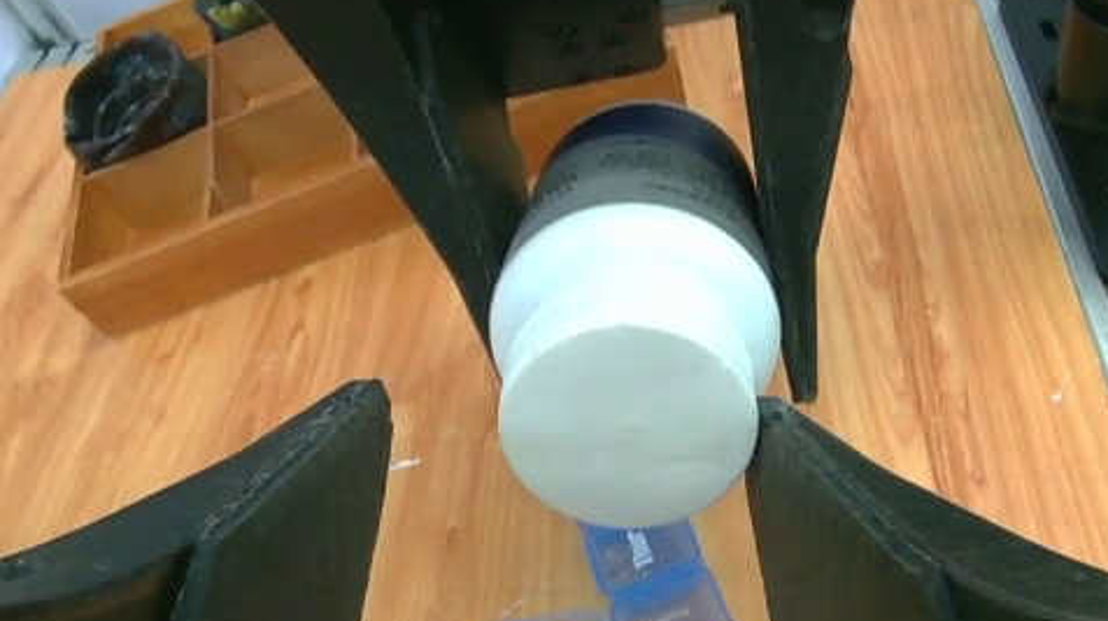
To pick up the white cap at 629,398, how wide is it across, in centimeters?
3.7

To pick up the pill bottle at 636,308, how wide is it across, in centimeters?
4.9

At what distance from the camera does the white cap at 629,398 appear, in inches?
5.2

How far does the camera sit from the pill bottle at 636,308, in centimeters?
13.0

